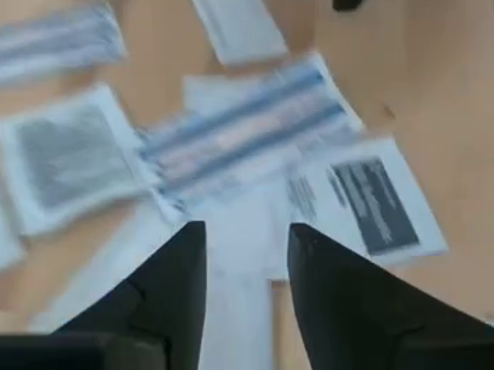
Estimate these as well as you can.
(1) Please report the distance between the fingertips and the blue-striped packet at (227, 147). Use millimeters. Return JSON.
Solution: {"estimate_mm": 78}
